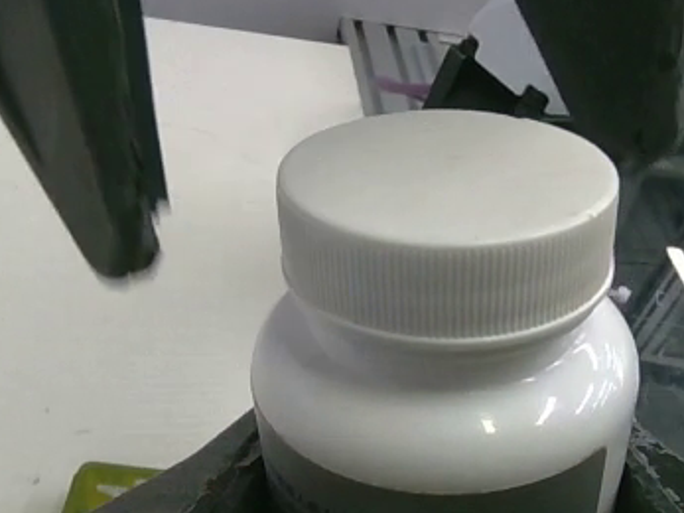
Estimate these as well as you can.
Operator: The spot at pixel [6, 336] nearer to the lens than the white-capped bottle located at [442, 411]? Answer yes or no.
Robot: No.
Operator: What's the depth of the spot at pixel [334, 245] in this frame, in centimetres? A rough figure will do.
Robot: 8 centimetres from the camera.
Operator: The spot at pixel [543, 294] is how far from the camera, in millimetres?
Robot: Close to 75 millimetres.
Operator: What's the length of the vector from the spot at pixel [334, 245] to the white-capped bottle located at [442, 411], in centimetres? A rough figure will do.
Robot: That's roughly 2 centimetres.
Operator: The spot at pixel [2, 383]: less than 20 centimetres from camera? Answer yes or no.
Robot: No.
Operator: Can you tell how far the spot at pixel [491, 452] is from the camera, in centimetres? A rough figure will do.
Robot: I'd estimate 8 centimetres.
